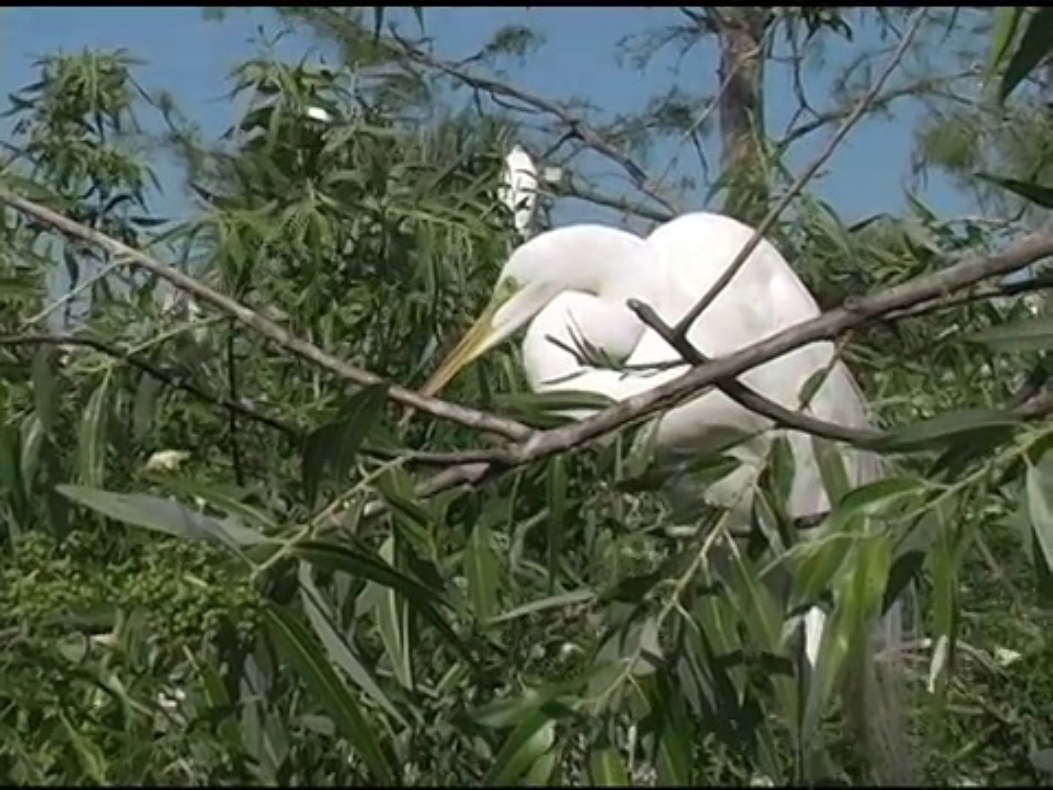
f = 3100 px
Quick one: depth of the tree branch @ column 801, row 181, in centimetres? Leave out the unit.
206.5
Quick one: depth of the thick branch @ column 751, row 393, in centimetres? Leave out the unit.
216.7
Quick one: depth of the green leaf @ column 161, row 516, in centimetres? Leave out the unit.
195.8
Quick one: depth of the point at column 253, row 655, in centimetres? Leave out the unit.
205.7
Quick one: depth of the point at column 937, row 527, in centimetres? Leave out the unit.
201.7
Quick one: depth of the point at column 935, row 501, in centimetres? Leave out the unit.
200.8
